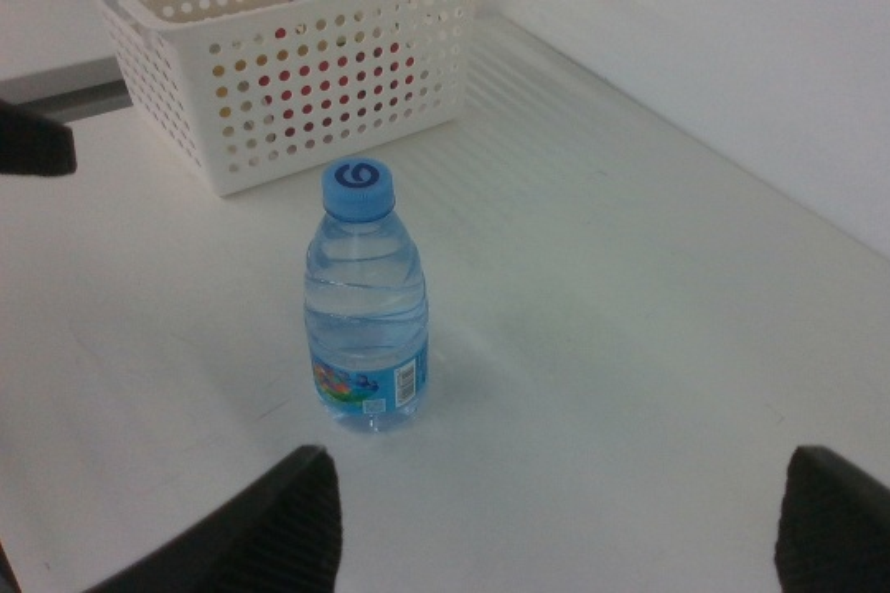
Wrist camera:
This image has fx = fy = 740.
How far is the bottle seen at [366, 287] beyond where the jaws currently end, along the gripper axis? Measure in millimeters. That'd be 237 millimeters.
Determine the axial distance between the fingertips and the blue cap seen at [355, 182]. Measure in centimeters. That'd be 23.5 centimeters.
